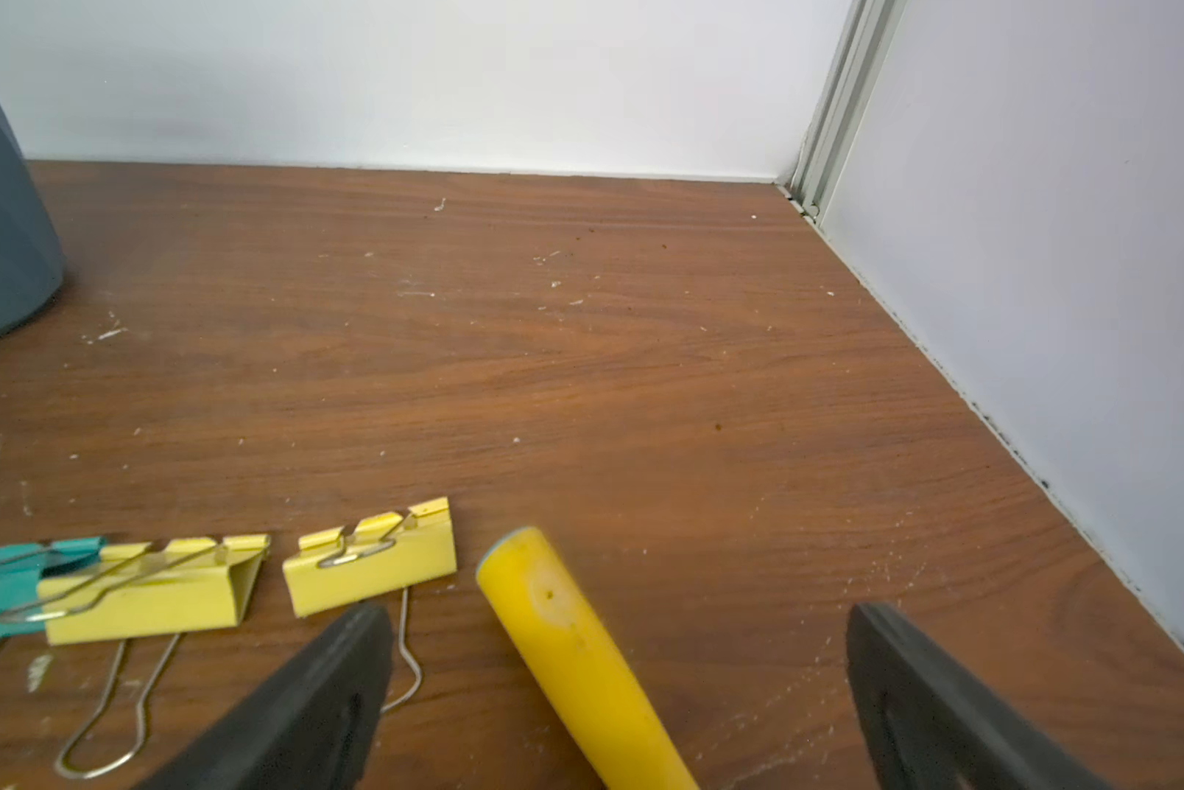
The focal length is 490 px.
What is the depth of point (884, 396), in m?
0.280
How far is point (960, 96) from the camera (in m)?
0.323
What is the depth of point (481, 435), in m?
0.229
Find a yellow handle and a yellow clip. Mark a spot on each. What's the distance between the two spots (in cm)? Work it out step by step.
Yellow handle: pixel (549, 619), depth ≈ 14.8 cm
Yellow clip: pixel (397, 552), depth ≈ 17.2 cm
Offset in the image plane ≈ 5.6 cm
Depth offset = 17.2 − 14.8 = 2.4 cm
Total distance = √(offset in the image plane² + depth offset²) = √(5.6² + 2.4²) = 6.1 cm
